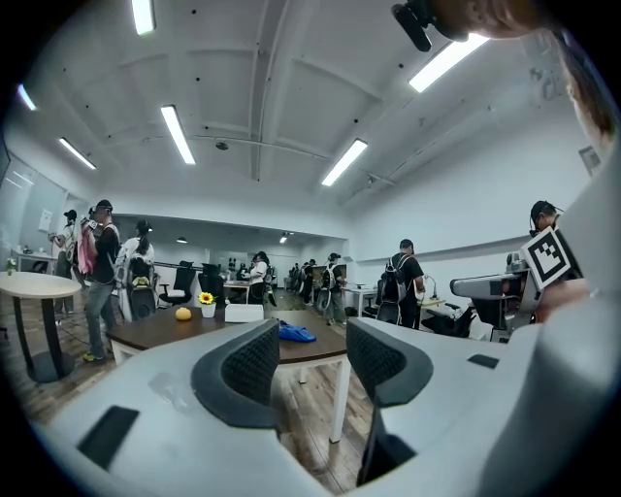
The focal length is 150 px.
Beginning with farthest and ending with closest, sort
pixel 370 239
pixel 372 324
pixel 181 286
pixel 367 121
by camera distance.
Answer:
pixel 370 239 > pixel 181 286 > pixel 367 121 > pixel 372 324

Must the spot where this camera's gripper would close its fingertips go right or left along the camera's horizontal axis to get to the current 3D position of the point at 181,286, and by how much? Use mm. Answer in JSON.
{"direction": "left", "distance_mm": 2588}

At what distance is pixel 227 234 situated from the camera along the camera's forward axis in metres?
4.413

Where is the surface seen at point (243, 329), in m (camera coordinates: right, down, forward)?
(-0.040, 0.046, 0.072)

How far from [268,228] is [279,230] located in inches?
12.06

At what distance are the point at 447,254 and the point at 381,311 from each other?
1378 millimetres

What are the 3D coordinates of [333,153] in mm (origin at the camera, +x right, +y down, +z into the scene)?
(388, -1877, 2594)

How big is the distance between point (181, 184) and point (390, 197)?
15.756ft

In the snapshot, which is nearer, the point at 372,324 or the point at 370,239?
the point at 372,324

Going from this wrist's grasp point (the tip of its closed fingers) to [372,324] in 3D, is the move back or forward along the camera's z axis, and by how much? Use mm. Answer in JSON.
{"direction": "back", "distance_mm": 34}

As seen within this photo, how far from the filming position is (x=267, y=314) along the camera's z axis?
1081mm

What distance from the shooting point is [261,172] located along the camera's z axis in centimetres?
311.3

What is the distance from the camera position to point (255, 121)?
1.818 meters

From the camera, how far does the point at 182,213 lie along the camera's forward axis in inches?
103.91

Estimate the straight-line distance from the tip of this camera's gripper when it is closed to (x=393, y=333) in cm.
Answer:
5.9

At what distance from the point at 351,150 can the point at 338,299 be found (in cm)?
274.0

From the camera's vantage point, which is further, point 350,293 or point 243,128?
point 350,293

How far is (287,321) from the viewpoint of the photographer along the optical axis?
95.8 centimetres

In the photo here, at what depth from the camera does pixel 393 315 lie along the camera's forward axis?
5.150 feet

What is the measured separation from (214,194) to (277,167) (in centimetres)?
160.9

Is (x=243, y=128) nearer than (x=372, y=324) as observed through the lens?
No

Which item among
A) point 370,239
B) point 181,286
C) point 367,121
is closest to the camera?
point 367,121

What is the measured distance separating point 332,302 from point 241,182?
3510 millimetres

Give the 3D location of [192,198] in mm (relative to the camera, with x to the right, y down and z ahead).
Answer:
(-2799, -1162, 2732)

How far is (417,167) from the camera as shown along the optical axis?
219.8 cm

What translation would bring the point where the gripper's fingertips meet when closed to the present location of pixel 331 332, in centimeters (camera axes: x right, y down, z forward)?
(9.7, 44.3, 68.5)

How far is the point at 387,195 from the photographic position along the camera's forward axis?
9.678 feet
